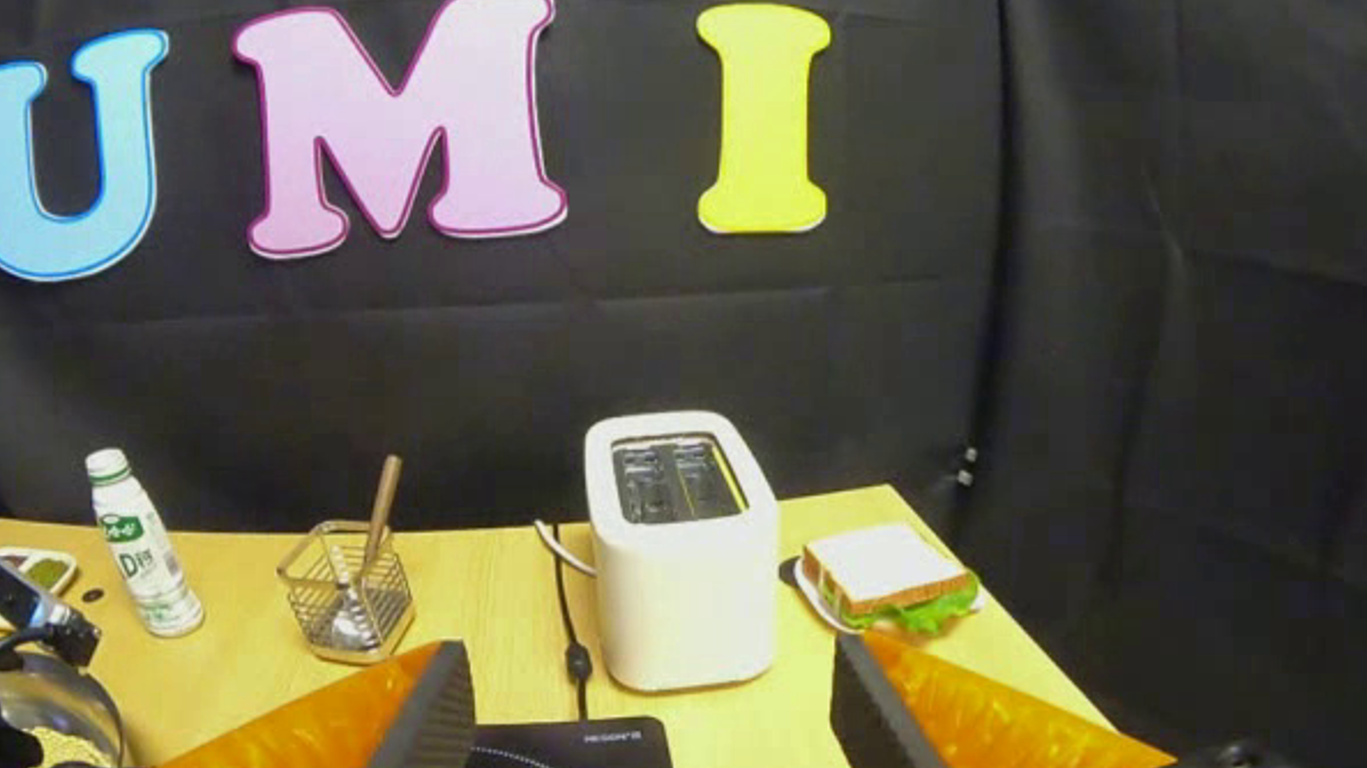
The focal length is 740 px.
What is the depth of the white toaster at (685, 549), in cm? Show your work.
Real size: about 12.1 cm
Edges: (596, 557), (778, 541)
Size in the image = sqrt((778 - 596)^2 + (557 - 541)^2) = 183 px
Distance = focal length * real size / size in the image = 740 * 12.1 / 183 = 48.9 cm
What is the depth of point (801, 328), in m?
0.989
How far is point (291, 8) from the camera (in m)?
0.749
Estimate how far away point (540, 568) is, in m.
0.688
